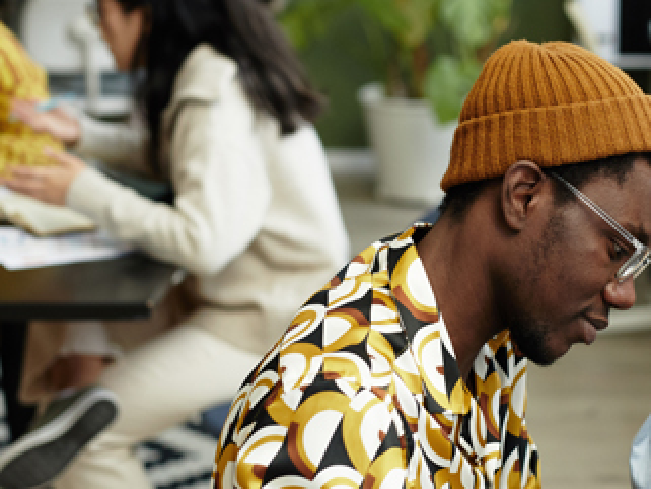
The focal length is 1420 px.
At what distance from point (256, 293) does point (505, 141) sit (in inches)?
53.7

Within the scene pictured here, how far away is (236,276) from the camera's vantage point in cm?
254

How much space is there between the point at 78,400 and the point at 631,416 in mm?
1559

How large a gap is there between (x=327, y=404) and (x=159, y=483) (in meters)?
2.19

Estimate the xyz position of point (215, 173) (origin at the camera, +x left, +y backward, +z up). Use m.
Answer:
(0.18, -2.38, 0.12)

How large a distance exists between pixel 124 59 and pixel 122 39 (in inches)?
1.6

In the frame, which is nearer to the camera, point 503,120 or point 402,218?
point 503,120

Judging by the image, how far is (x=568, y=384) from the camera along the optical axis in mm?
3610

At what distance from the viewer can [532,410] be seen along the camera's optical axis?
344 cm

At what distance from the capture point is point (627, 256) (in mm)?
1176

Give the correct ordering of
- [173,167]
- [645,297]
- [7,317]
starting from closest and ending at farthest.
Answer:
[7,317]
[173,167]
[645,297]

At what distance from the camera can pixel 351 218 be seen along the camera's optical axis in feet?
16.6

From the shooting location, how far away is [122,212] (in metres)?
2.35

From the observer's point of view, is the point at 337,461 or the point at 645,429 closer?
the point at 337,461

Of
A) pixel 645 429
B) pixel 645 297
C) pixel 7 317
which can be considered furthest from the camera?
pixel 645 297

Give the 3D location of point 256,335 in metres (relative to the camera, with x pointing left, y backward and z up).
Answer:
(0.12, -2.50, -0.16)

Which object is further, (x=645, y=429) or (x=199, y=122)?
(x=199, y=122)

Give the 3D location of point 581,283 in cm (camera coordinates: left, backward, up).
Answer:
(-22, -118, -3)

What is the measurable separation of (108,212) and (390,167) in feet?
9.44

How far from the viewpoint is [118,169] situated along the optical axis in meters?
2.78

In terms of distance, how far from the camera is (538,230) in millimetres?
1177

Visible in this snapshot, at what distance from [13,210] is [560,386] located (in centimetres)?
163

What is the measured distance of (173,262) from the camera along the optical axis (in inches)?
93.2
